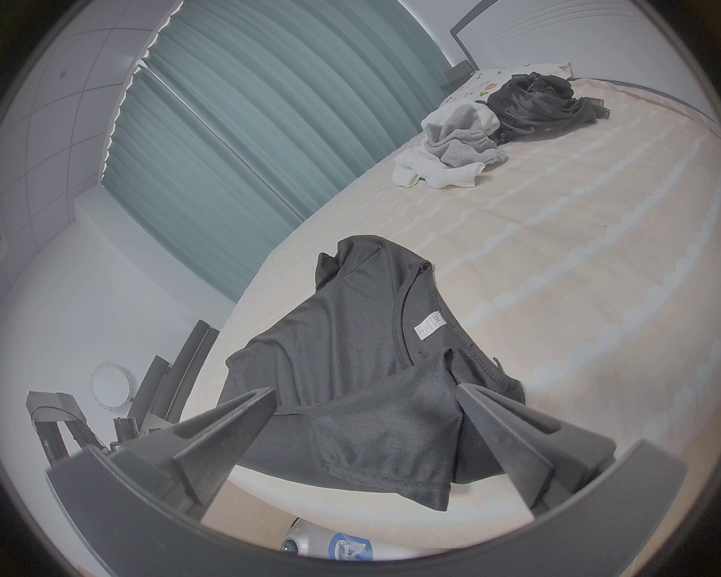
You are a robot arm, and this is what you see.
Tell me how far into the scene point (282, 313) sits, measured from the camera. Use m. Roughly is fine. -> 0.50 m
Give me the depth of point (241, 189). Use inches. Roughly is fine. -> 61 in
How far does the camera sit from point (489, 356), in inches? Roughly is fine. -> 6 in
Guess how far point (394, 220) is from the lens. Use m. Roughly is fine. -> 0.42 m
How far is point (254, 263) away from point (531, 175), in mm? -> 2400 mm
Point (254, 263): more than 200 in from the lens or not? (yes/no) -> no
